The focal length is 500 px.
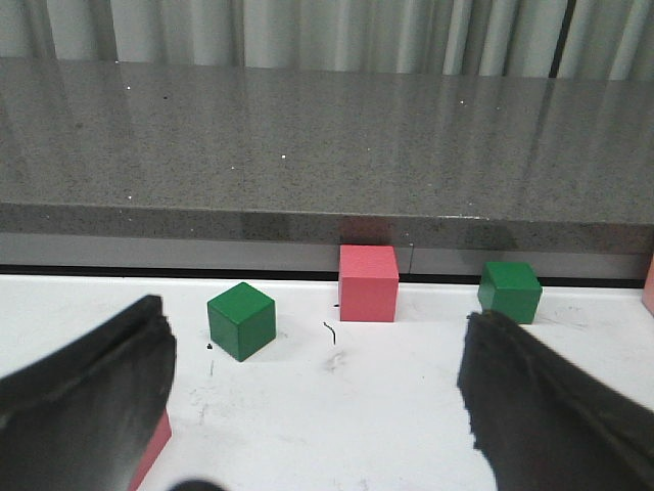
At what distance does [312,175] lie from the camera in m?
0.630

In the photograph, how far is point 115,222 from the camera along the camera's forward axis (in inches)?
22.01

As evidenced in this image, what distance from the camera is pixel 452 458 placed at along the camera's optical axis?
405 millimetres

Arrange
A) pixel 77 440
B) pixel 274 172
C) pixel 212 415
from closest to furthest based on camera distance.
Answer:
pixel 77 440 → pixel 212 415 → pixel 274 172

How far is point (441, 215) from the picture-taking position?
55.5cm

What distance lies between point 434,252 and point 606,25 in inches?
31.54

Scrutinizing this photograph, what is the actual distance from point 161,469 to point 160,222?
261mm

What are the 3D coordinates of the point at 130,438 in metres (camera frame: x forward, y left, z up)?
(0.093, 0.036, -0.039)

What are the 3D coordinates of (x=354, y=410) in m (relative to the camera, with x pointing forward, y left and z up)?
(0.441, -0.023, -0.165)

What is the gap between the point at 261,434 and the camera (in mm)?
418

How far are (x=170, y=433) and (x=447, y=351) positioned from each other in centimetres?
26.9

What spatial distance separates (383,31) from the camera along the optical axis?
1078 millimetres

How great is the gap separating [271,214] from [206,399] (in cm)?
20.2

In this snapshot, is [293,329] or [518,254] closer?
[293,329]

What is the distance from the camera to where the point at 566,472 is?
3.03 inches

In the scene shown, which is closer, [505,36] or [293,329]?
[293,329]

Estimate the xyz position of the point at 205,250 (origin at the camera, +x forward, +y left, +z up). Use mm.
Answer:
(584, 142, -32)

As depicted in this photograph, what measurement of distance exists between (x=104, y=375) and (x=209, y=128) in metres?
0.714

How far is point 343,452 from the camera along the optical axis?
1.335 feet

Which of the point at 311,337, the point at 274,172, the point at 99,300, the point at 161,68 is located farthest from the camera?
the point at 161,68

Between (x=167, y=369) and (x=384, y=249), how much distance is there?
46.1 centimetres

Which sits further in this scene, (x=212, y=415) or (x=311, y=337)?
(x=311, y=337)

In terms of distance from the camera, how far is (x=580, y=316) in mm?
557
